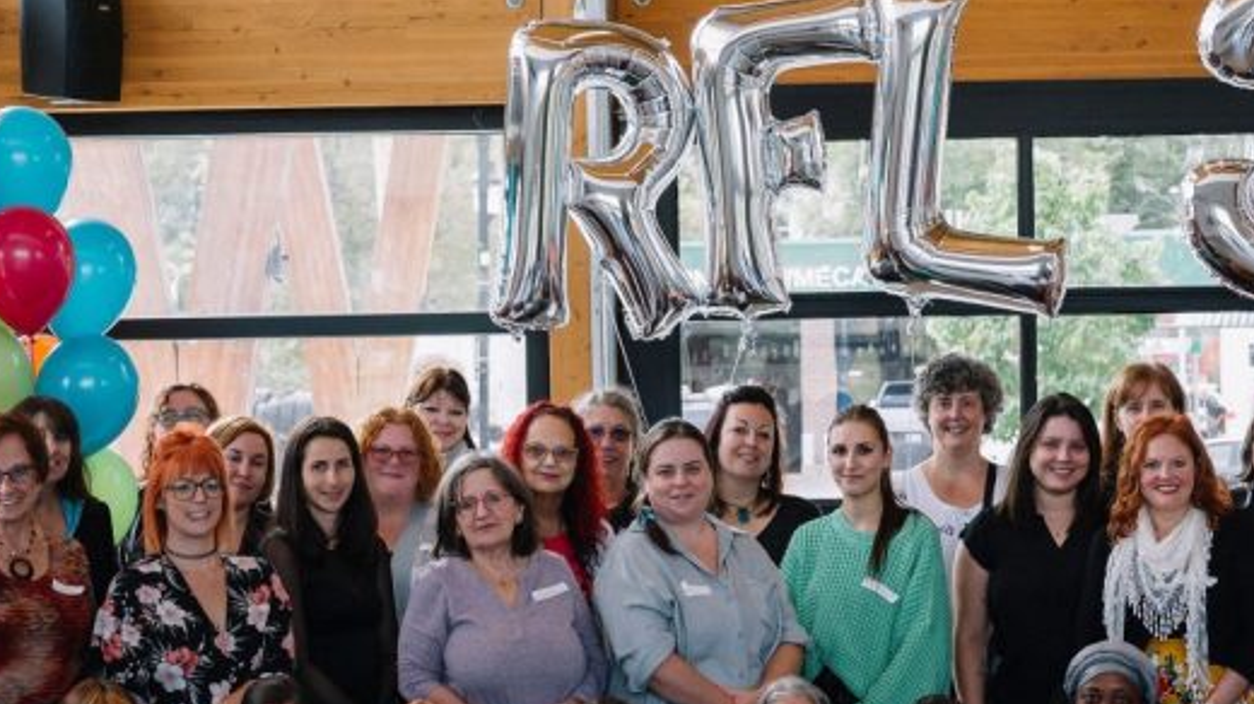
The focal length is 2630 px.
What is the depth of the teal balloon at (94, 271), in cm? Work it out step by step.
Edges: (106, 221), (87, 337)
Actual size ~ 32.7 cm
Size in the image = sqrt((106 - 87)**2 + (337 - 221)**2) = 118 px
Depth = focal length * actual size / size in the image = 2630 * 32.7 / 118 = 728.8 cm
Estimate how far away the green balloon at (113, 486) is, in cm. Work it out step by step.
Edges: (87, 458), (128, 533)
Actual size ~ 23.8 cm
Size in the image = sqrt((128 - 87)**2 + (533 - 458)**2) = 85 px
Depth = focal length * actual size / size in the image = 2630 * 23.8 / 85 = 736.4 cm
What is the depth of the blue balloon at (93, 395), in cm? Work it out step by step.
Edges: (58, 342), (127, 428)
Actual size ~ 30.0 cm
Size in the image = sqrt((127 - 58)**2 + (428 - 342)**2) = 110 px
Depth = focal length * actual size / size in the image = 2630 * 30.0 / 110 = 717.3 cm
